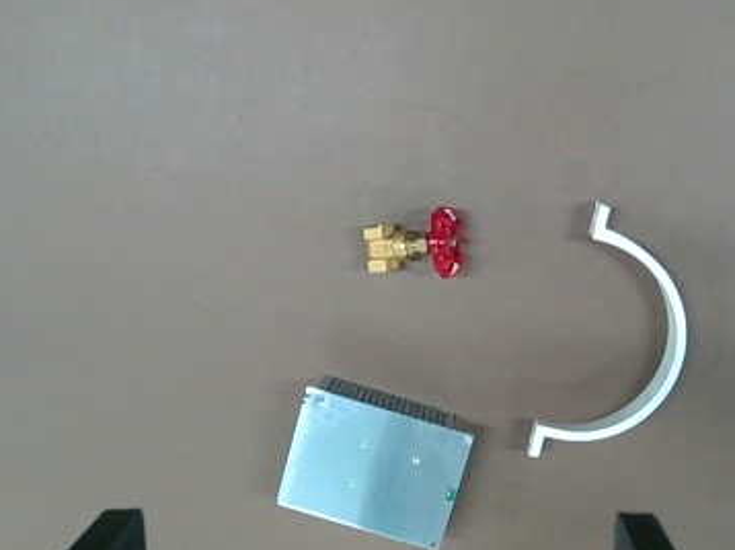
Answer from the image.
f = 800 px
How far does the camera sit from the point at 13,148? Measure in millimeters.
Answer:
around 638 millimeters
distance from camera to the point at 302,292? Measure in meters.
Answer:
around 0.626 meters
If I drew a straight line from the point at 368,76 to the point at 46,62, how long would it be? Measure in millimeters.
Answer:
around 249 millimeters
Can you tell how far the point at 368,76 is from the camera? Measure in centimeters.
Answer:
around 59.3 centimeters
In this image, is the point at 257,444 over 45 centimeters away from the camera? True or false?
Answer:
true
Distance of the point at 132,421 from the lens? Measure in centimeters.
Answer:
around 66.2 centimeters
